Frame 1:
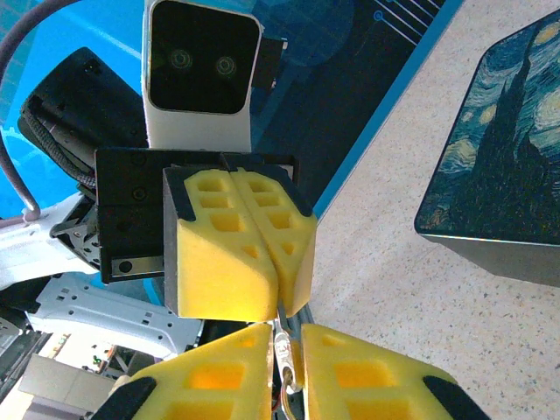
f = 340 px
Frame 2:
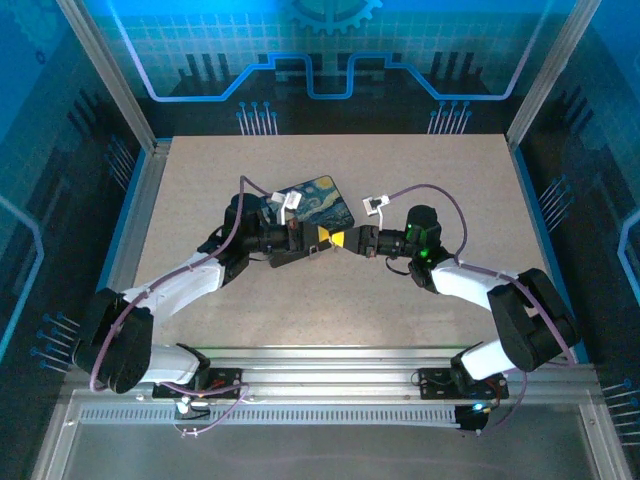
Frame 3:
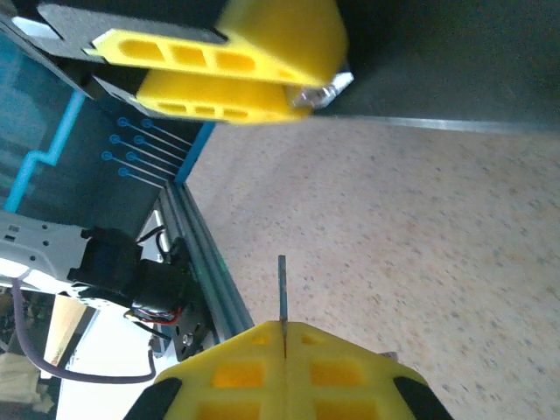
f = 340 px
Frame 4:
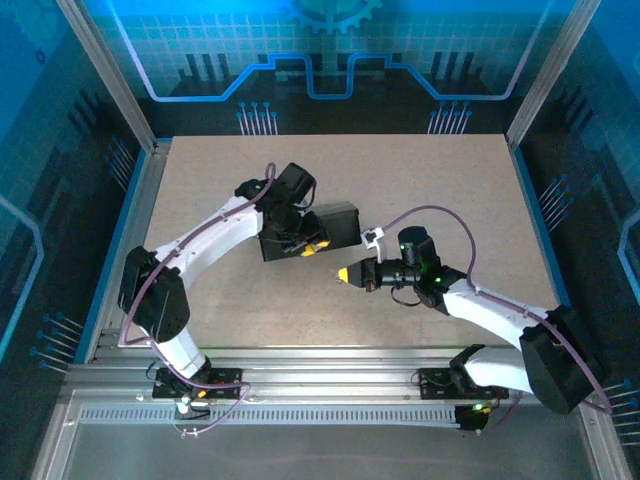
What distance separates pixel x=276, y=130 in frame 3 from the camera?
0.433 m
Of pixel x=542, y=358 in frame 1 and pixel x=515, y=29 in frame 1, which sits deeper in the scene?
Pixel x=515, y=29 in frame 1
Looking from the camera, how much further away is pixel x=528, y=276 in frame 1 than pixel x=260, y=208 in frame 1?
0.119 m
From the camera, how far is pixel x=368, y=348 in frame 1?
0.074 m
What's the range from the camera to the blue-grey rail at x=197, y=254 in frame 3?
0.476 m
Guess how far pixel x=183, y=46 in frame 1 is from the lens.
0.133 m
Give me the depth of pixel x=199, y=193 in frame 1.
0.122 m
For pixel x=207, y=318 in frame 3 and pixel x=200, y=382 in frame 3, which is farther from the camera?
Pixel x=207, y=318 in frame 3
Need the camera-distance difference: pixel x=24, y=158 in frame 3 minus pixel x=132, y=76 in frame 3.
0.481 m
